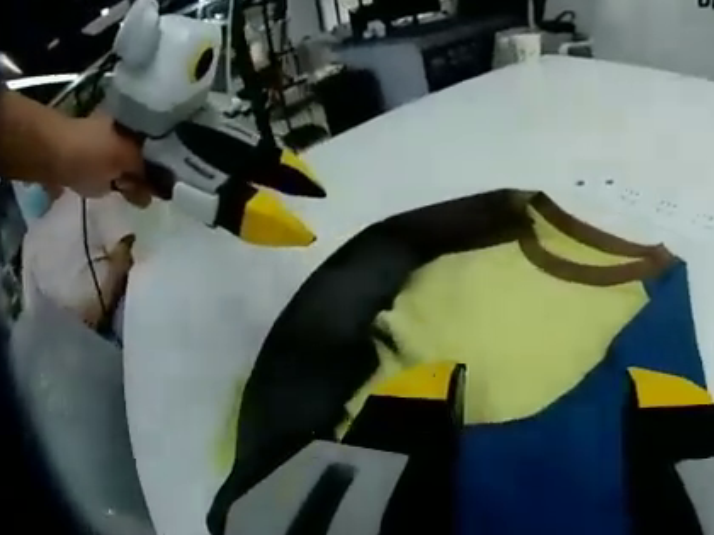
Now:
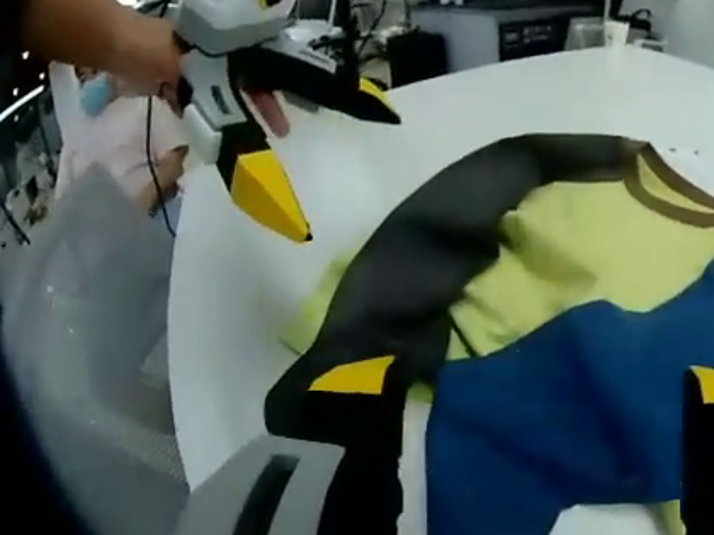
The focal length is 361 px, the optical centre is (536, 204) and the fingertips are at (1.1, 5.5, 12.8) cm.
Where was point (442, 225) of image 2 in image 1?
[312, 344]
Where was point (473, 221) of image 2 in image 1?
[342, 336]
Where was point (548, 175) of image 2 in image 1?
[427, 256]
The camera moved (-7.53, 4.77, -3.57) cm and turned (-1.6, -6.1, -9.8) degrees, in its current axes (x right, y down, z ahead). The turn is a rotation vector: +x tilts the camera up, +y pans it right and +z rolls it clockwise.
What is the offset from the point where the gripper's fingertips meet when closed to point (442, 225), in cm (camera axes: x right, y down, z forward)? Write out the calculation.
In image 1: (312, 344)
Lens distortion: too large to triangulate
Estimated depth ≈ 25.4 cm
Right of the camera ≈ -6.8 cm
Down from the camera ≈ 1.5 cm
From the fingertips = (right, down, depth) − fingertips = (-6.8, 1.5, 25.4) − (1.1, 5.5, 12.8) = (-7.9, -4.0, 12.6) cm
Between the fingers? no
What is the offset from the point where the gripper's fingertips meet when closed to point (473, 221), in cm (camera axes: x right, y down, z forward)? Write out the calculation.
In image 1: (342, 336)
Lens distortion: too large to triangulate
Estimated depth ≈ 26.0 cm
Right of the camera = (x − centre x) × depth ÷ focal length = (473 − 536) × 26.0 ÷ 361 = -4.5 cm
Down from the camera = (y − centre y) × depth ÷ focal length = (221 − 204) × 26.0 ÷ 361 = 1.2 cm
From the fingertips = (right, down, depth) − fingertips = (-4.5, 1.2, 26.0) − (1.1, 5.5, 12.8) = (-5.6, -4.3, 13.2) cm
Between the fingers? no
